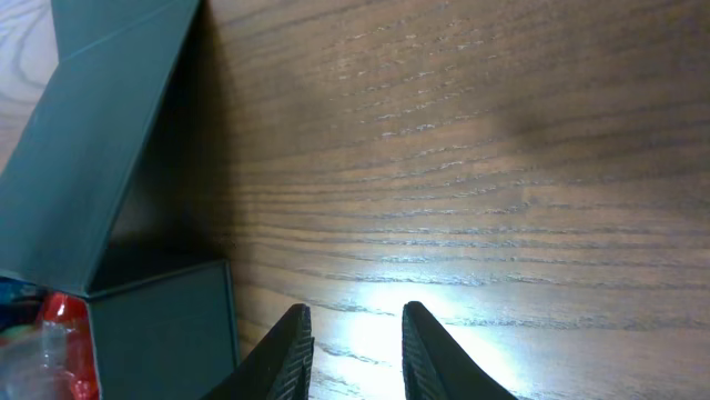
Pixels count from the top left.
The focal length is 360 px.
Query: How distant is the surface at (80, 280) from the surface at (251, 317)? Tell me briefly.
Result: Just about 0.093 m.
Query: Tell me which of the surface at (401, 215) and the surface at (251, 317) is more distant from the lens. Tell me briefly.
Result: The surface at (251, 317), by depth.
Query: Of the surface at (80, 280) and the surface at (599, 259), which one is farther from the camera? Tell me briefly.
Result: Looks like the surface at (80, 280).
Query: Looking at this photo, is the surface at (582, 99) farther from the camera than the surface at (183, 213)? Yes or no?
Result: no
